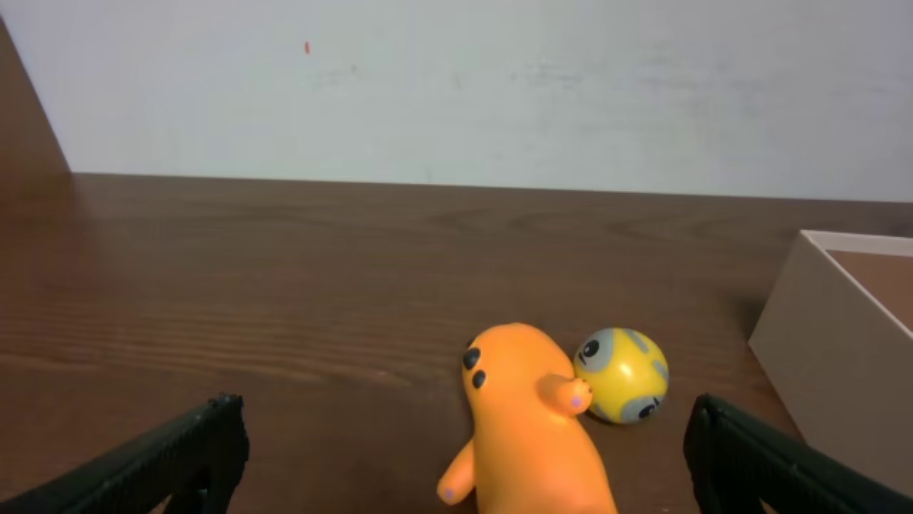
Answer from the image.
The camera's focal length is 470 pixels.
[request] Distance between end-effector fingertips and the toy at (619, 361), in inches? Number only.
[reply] 8.3
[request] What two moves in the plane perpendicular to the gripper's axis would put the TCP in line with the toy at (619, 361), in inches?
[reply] 3.8 right; 4.2 down
